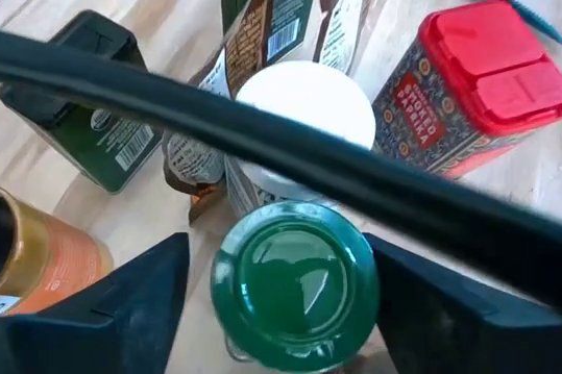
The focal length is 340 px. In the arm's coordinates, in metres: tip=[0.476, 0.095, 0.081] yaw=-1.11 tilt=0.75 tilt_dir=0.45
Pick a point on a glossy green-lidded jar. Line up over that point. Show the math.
Glossy green-lidded jar: at (296, 273)
Where the gripper would land: (275, 246)
Gap right in the picture ≈ 0.003 m
Gap up in the picture ≈ -0.012 m
Picture right, in the arm's axes = (cos(yaw), sin(yaw)) = (cos(-1.11), sin(-1.11)) = (0.445, -0.896)
Picture up, in the arm's axes = (-sin(yaw), cos(yaw)) = (0.896, 0.445)
Move = gap right · picture right + gap up · picture up = 0.003 · (0.445, -0.896) + (-0.012) · (0.896, 0.445) = (-0.009, -0.008) m
Target = tip + move = (0.476, 0.095) + (-0.009, -0.008) = (0.467, 0.087) m
Length of the move = √((-0.009)² + (-0.008)²) = 0.012 m
Lined up to begin with (within 0.02 m)? 0.012 < 0.02, so yes
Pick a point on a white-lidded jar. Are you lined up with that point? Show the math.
White-lidded jar: at (304, 104)
Where the gripper would land: (275, 246)
Gap right in the picture ≈ 0.009 m
Gap up in the picture ≈ 0.040 m
Picture right, in the arm's axes = (cos(yaw), sin(yaw)) = (cos(-1.11), sin(-1.11)) = (0.445, -0.896)
Picture up, in the arm's axes = (-sin(yaw), cos(yaw)) = (0.896, 0.445)
Move = gap right · picture right + gap up · picture up = 0.009 · (0.445, -0.896) + 0.040 · (0.896, 0.445) = (0.040, 0.010) m
Target = tip + move = (0.476, 0.095) + (0.040, 0.010) = (0.516, 0.105) m
Length of the move = √(0.040² + 0.010²) = 0.041 m
Lined up (within 0.02 m)? 0.041 ≥ 0.02, so no
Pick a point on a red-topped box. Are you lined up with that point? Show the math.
Red-topped box: at (471, 89)
Where the gripper would land: (275, 246)
Gap right in the picture ≈ 0.086 m
Gap up in the picture ≈ 0.069 m
Picture right, in the arm's axes = (cos(yaw), sin(yaw)) = (cos(-1.11), sin(-1.11)) = (0.445, -0.896)
Picture up, in the arm's axes = (-sin(yaw), cos(yaw)) = (0.896, 0.445)
Move = gap right · picture right + gap up · picture up = 0.086 · (0.445, -0.896) + 0.069 · (0.896, 0.445) = (0.100, -0.046) m
Target = tip + move = (0.476, 0.095) + (0.100, -0.046) = (0.576, 0.049) m
Length of the move = √(0.100² + (-0.046)²) = 0.110 m
Lined up (within 0.02 m)? 0.110 ≥ 0.02, so no
